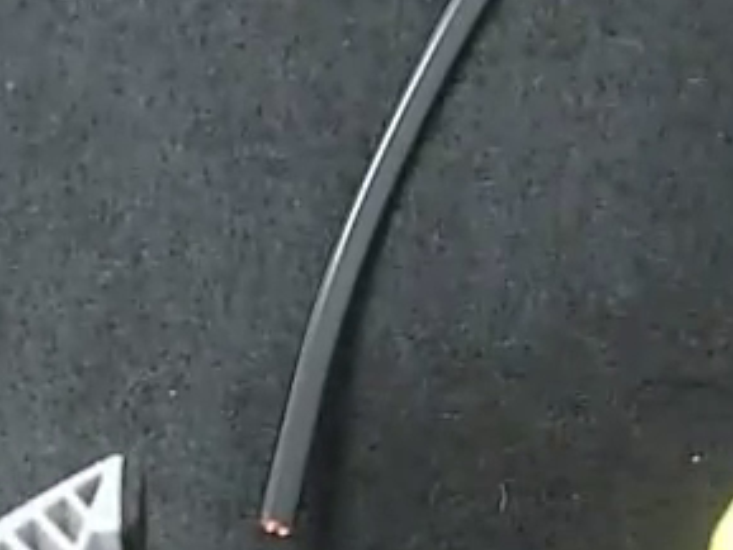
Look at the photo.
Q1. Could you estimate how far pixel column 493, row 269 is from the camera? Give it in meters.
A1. Close to 0.162 m.

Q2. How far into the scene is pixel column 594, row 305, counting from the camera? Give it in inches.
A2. About 6.4 in.

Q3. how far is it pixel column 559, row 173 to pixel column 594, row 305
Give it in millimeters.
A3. Somewhere around 19 mm.

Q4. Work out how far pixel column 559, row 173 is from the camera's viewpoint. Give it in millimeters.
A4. It's 164 mm away.

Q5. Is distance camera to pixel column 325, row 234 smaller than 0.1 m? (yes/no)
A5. No

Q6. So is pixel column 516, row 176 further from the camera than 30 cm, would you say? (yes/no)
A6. No

